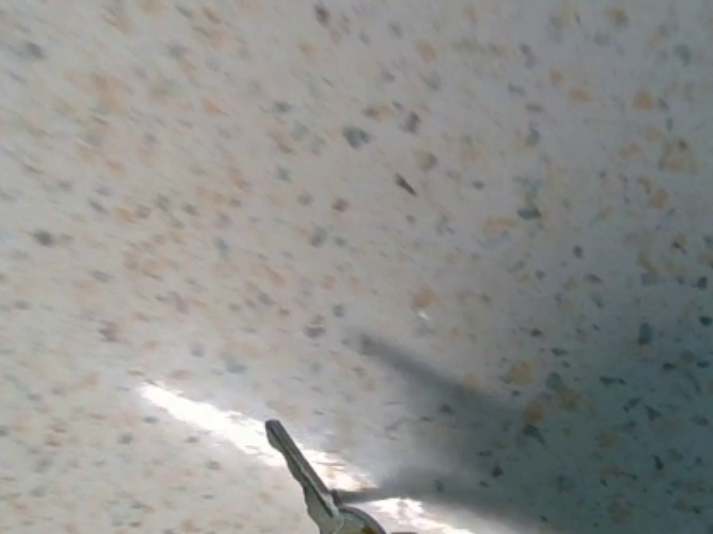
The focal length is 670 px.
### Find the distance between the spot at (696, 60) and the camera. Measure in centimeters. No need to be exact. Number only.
10

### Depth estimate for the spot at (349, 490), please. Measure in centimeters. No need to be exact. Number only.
12

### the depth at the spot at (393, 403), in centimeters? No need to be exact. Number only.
12

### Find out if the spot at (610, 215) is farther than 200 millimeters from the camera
No.

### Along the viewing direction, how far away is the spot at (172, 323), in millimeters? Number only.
131

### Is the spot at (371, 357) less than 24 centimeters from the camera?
Yes.

